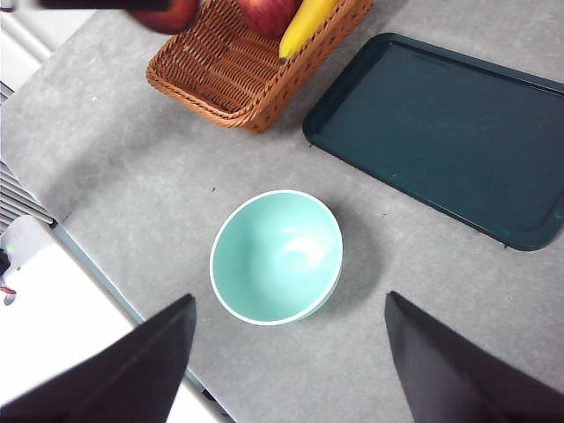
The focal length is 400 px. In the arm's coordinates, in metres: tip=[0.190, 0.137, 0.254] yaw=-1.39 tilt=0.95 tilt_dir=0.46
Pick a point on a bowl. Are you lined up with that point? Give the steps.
Bowl: at (275, 257)
Spot straight below the gripper: (392, 391)
Error right in the picture ≈ -0.095 m
Error up in the picture ≈ 0.119 m
Picture right, in the arm's axes = (cos(yaw), sin(yaw)) = (cos(-1.39), sin(-1.39)) = (0.180, -0.984)
Picture up, in the arm's axes = (-sin(yaw), cos(yaw)) = (0.984, 0.180)
Move = error right · picture right + error up · picture up = -0.095 · (0.180, -0.984) + 0.119 · (0.984, 0.180) = (0.100, 0.115) m
Goal = tip + move = (0.190, 0.137) + (0.100, 0.115) = (0.290, 0.252) m
Distance to move = √(0.100² + 0.115²) = 0.152 m
Lined up (within 0.02 m)? 0.152 ≥ 0.02, so no
